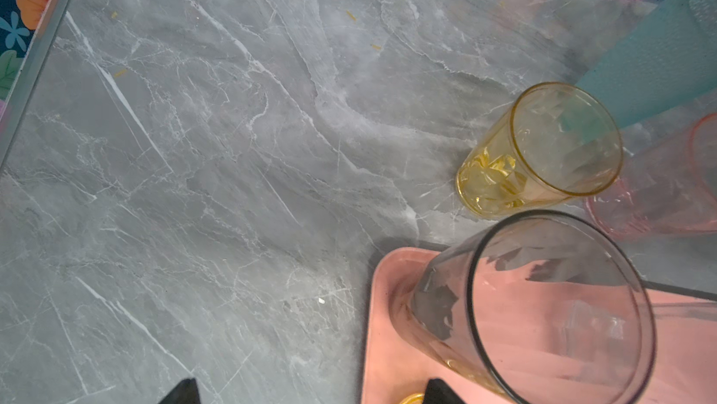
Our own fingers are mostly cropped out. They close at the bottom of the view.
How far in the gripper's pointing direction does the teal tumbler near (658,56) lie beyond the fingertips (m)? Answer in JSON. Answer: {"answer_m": 0.202}
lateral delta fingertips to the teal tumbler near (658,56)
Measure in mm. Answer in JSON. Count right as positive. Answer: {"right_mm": 278}
